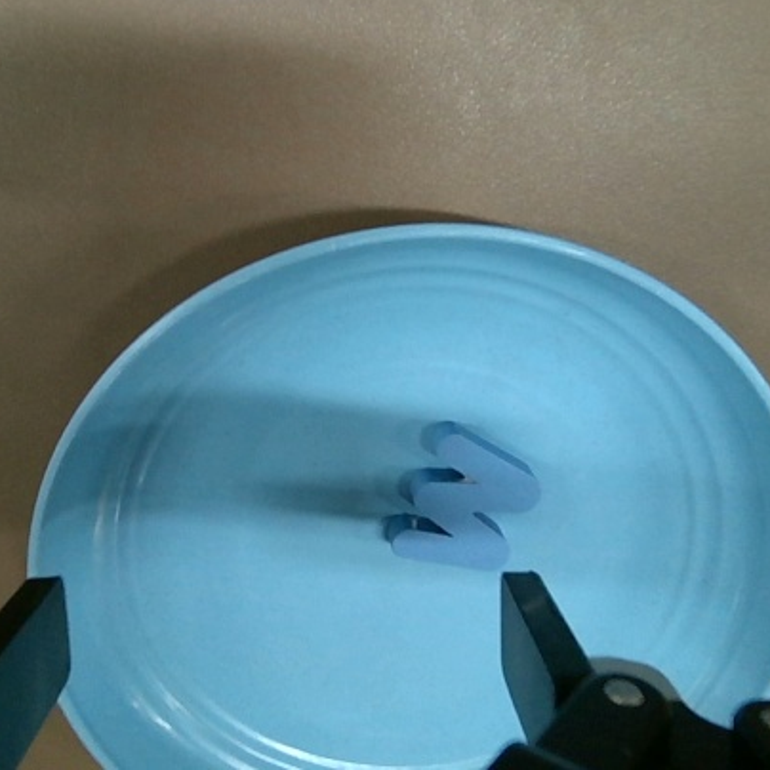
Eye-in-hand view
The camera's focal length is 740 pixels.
(1) Which direction and how far sideways to align the fingertips with the blue plate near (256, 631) (m)?
Solution: left 0.011
(2) What depth would a depth sensor at the camera report for the blue plate (m)? Just the number.
Solution: 0.209
